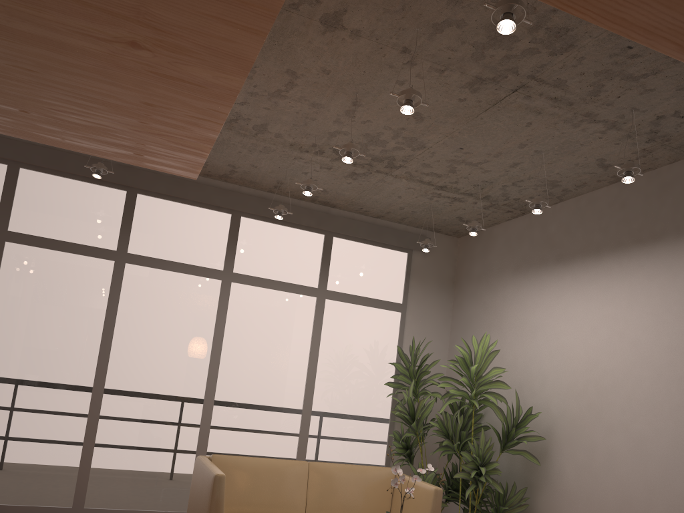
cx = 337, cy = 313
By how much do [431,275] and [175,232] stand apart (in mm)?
2896

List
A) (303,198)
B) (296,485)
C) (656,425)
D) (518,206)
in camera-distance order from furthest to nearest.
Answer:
(303,198) > (518,206) > (296,485) > (656,425)

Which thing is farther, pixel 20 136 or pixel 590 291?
pixel 590 291

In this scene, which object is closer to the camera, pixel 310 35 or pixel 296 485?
pixel 310 35

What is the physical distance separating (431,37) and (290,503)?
3.49m

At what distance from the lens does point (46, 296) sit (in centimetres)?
533

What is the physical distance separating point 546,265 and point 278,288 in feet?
8.66

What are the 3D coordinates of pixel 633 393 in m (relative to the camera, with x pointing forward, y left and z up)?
(4.36, -2.19, -0.59)

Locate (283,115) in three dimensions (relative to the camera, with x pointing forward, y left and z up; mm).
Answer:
(4355, 399, 1467)

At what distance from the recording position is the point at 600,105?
145 inches

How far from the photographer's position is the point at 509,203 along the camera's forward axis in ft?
18.4

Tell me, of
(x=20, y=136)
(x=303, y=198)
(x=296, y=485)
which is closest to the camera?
(x=20, y=136)

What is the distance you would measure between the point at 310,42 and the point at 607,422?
3.47m

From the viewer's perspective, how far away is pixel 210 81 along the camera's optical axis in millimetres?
2393

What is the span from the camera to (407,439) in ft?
19.2

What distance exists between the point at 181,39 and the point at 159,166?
1451mm

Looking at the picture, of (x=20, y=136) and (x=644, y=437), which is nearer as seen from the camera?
(x=20, y=136)

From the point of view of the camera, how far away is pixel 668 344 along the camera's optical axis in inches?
163

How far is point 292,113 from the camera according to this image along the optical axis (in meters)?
4.31

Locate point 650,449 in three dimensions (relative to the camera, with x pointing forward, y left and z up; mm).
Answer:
(4148, -2203, -958)

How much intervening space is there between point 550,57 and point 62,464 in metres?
5.00

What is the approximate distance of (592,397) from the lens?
4.72 meters

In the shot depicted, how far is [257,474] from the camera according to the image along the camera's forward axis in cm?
465
